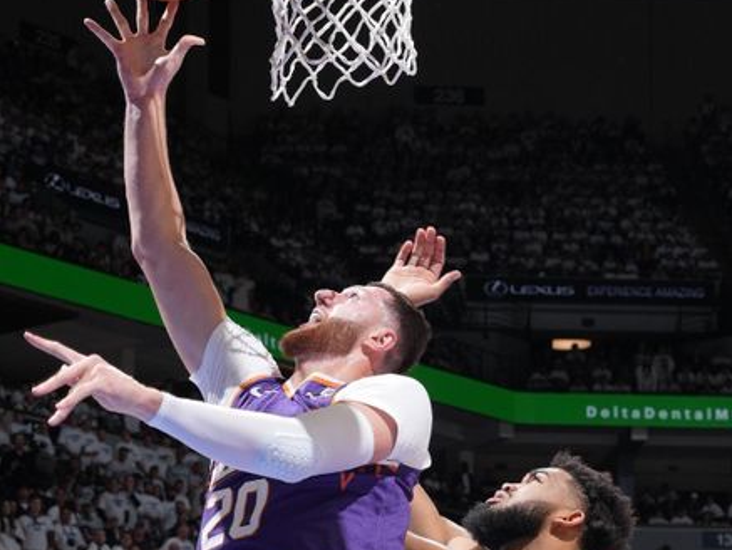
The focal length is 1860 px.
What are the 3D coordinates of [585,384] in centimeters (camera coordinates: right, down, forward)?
(327, 163, 2772)

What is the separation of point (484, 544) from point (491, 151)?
26.3 meters

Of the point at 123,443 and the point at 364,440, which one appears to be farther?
the point at 123,443

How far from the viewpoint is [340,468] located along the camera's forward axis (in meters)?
3.92

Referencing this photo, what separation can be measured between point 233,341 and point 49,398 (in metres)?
15.7

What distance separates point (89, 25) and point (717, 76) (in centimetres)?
2981

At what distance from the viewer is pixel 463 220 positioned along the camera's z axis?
29466mm

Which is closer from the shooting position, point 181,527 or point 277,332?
point 181,527

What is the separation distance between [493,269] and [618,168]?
375 centimetres

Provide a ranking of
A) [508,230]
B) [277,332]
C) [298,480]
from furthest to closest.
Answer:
[508,230] → [277,332] → [298,480]

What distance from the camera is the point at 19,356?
25.4m

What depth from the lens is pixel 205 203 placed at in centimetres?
2671

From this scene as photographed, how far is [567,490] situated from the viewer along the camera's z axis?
4.88 metres

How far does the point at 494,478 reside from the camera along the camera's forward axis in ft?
98.2

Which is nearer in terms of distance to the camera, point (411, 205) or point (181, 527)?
point (181, 527)

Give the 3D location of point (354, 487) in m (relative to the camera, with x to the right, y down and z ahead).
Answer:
(-0.03, 0.47, 4.11)

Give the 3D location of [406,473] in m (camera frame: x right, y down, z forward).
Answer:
(0.09, 0.45, 4.23)

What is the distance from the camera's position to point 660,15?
109 ft

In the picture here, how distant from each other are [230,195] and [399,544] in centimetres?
2378

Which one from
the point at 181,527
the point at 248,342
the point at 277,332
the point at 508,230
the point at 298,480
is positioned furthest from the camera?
the point at 508,230

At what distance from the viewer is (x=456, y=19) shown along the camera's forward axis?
107ft

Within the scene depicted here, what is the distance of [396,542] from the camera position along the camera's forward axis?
4.17 meters

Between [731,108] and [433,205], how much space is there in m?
6.44
